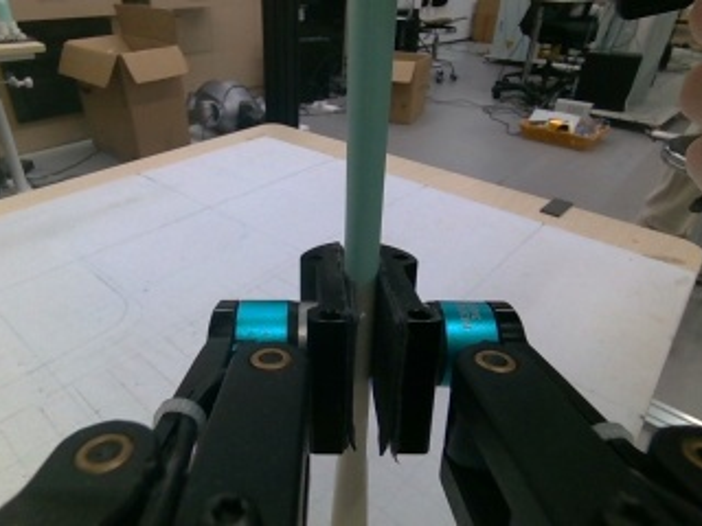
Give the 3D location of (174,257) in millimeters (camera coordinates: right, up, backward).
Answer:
(-143, 4, -375)

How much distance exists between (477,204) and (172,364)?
0.338 metres

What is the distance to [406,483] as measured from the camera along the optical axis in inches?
8.79

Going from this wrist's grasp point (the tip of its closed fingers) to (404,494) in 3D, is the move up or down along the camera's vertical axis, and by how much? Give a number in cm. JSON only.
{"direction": "down", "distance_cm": 9.8}

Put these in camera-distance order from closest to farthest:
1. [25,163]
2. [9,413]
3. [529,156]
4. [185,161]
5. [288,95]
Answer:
[9,413], [185,161], [288,95], [25,163], [529,156]

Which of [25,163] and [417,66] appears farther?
[417,66]

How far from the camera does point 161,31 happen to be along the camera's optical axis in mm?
2105

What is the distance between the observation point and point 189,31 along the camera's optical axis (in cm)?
263.0

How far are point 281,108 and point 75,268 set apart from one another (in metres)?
1.183

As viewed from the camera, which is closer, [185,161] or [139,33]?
[185,161]

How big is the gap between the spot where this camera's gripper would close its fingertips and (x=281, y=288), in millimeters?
239

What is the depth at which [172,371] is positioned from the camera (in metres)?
0.270

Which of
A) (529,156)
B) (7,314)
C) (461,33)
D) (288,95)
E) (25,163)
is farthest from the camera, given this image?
(461,33)

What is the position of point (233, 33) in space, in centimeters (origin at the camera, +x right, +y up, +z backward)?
(-73.2, 142.5, -289.2)

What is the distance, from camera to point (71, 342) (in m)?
0.283

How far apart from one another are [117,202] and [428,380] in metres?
0.454

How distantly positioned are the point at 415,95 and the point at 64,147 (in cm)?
202.2

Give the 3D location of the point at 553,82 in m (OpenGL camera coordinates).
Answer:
(1.497, 1.347, -3.675)

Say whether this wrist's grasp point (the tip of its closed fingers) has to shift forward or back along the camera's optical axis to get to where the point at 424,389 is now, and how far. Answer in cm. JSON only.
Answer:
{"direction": "back", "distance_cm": 3.4}

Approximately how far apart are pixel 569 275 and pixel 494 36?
493.6 cm

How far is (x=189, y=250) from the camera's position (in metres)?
0.385

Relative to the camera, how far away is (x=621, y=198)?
2.143 metres

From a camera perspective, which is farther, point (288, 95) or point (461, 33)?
point (461, 33)

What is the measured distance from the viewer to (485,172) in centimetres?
233.4

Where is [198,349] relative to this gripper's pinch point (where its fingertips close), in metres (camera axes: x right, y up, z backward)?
(-0.094, -0.046, -0.174)

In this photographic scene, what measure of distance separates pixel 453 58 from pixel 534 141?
2.330 metres

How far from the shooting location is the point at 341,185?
1.695 ft
